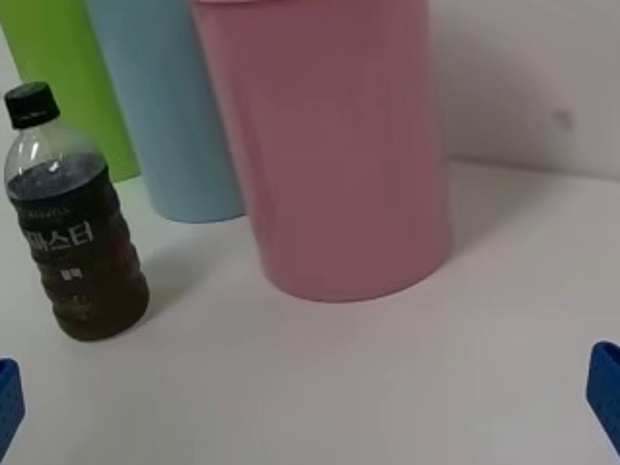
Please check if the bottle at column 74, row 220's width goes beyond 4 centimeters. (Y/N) Y.
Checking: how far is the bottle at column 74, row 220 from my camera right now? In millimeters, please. Roughly 503 millimeters.
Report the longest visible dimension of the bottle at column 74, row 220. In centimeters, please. Roughly 18.6 centimeters.
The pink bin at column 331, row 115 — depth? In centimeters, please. Roughly 47.7 centimeters.
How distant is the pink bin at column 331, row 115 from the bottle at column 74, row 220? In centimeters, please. Roughly 18.2 centimeters.
